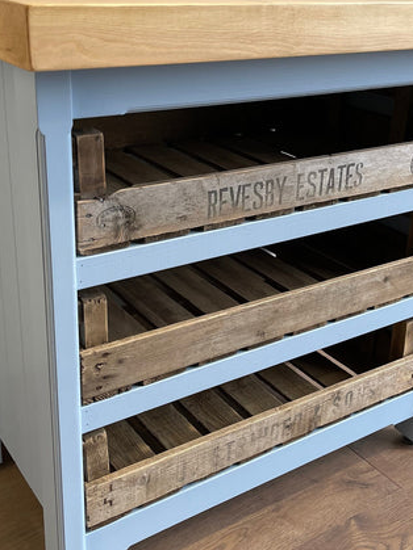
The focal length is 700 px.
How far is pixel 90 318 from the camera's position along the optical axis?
3.04ft

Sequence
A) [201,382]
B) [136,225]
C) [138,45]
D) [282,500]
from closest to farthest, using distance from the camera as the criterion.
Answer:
1. [138,45]
2. [136,225]
3. [201,382]
4. [282,500]

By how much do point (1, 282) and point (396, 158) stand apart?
67 centimetres

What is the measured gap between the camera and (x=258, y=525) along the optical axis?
1.29 meters

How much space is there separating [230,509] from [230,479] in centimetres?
17

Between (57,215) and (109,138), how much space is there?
0.58 m

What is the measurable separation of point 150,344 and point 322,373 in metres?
0.51

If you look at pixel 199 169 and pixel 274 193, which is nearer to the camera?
pixel 274 193

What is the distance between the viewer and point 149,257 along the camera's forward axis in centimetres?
92

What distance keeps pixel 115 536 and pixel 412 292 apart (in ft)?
2.20

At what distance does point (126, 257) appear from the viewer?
904mm

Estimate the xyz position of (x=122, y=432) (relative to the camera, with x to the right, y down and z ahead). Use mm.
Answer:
(-136, 256, 1166)

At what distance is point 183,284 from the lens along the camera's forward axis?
1.29m

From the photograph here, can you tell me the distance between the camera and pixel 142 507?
110 centimetres

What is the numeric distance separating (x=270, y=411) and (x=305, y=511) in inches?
10.3

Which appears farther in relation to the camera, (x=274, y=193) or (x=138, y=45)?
(x=274, y=193)

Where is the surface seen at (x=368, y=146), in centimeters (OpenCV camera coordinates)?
(34, -27, 145)

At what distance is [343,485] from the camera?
1.40 m

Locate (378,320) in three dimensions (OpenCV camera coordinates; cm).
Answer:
(31, 8, 127)

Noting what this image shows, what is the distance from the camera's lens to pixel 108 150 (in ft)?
4.42

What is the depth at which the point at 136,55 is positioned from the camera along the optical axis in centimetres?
74

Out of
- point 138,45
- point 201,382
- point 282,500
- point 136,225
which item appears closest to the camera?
point 138,45

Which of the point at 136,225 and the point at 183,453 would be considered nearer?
the point at 136,225
